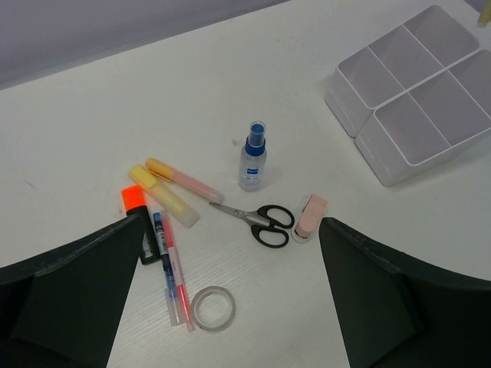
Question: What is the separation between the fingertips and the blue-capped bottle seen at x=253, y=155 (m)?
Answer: ~0.201 meters

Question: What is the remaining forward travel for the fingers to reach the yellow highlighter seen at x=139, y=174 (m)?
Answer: ~0.191 meters

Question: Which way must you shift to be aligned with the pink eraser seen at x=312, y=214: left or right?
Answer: right

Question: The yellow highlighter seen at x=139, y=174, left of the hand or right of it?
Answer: left

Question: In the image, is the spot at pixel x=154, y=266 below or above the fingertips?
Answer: below

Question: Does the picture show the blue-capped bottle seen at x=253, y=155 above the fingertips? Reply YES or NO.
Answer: YES

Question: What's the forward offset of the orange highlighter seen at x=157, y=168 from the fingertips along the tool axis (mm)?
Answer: ~200 millimeters

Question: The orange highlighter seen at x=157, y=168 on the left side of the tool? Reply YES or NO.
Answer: YES

